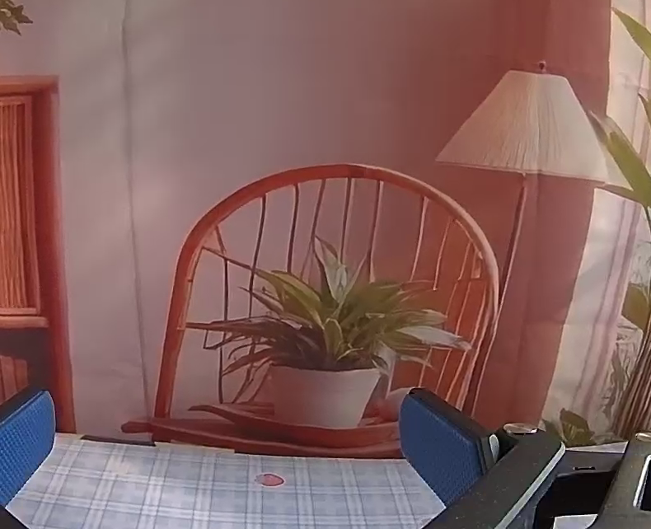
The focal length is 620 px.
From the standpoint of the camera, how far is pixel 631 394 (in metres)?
0.856

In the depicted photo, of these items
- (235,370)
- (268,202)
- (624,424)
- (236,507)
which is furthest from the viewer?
(624,424)

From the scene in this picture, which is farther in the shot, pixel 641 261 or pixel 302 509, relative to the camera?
pixel 641 261

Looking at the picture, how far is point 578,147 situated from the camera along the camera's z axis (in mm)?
719

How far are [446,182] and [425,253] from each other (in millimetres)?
88

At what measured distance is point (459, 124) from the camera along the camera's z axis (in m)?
0.689

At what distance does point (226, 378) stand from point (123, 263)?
0.193 meters

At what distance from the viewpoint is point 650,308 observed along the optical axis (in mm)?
811

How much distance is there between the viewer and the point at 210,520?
0.557m

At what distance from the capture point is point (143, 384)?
74.5 centimetres

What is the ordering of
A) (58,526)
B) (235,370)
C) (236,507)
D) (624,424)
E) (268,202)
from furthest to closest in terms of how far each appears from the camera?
(624,424), (235,370), (268,202), (236,507), (58,526)

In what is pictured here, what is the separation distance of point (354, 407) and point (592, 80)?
0.513 metres

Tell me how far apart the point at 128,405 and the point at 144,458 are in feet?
0.411

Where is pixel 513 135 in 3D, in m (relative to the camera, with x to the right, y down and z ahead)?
(0.228, -0.150, 0.701)

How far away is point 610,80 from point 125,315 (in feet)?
2.197

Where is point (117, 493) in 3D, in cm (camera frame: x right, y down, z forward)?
(-20.5, 23.6, 57.2)

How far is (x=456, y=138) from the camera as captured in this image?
69.4 cm

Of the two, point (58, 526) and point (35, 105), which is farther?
point (35, 105)

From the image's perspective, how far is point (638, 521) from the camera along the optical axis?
7.0 centimetres

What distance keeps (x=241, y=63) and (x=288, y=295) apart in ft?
0.896

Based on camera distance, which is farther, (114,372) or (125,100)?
(114,372)

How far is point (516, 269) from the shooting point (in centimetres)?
76.1

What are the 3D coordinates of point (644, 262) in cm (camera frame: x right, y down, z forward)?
(45.4, 0.0, 78.8)
